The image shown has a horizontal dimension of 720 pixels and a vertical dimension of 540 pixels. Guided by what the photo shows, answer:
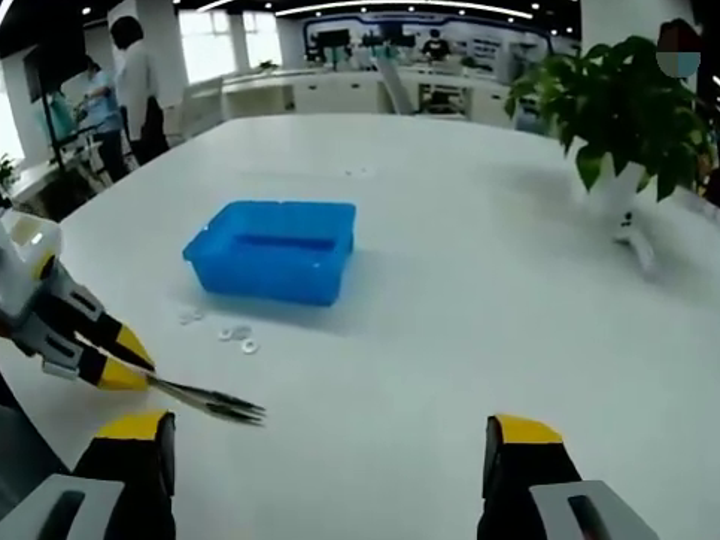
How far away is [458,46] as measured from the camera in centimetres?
409.4

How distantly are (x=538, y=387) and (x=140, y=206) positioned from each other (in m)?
0.704

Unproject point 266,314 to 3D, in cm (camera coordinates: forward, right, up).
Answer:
(29.8, -9.2, -4.4)

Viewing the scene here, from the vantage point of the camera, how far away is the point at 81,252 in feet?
1.299

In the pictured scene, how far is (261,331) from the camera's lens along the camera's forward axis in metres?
0.281

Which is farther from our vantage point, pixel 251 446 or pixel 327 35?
pixel 327 35

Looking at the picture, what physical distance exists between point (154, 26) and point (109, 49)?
3.457ft

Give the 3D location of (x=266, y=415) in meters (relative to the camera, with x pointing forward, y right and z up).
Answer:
(0.215, -0.070, -0.112)

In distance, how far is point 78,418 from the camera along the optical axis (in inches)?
7.06

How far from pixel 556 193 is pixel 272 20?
6.823 metres

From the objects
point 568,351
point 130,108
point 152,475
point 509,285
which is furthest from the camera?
point 130,108

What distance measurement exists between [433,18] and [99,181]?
209.96 inches

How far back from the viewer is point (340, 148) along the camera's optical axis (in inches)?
27.33

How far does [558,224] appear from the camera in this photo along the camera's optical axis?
427 millimetres

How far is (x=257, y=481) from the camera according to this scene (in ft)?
0.566

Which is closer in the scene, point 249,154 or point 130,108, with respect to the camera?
point 249,154

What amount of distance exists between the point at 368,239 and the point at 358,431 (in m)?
0.244

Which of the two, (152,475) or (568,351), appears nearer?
(152,475)

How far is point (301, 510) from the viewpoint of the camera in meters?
0.158

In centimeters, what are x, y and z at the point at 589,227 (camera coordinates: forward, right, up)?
(42.3, 38.9, 6.8)

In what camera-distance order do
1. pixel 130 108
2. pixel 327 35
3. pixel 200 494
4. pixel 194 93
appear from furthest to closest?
pixel 327 35 > pixel 194 93 > pixel 130 108 > pixel 200 494

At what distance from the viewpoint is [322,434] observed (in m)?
0.205

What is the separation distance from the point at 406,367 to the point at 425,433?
0.061 meters
